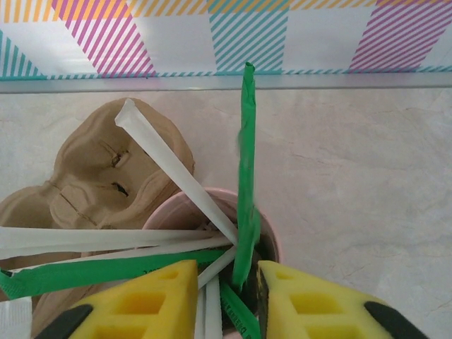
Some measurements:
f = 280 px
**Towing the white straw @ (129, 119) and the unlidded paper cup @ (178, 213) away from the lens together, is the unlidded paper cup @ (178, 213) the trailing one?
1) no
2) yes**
1

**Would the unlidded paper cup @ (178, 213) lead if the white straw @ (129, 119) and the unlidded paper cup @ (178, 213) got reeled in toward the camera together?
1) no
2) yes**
1

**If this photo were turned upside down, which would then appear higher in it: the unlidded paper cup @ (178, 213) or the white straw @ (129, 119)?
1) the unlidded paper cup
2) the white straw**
1

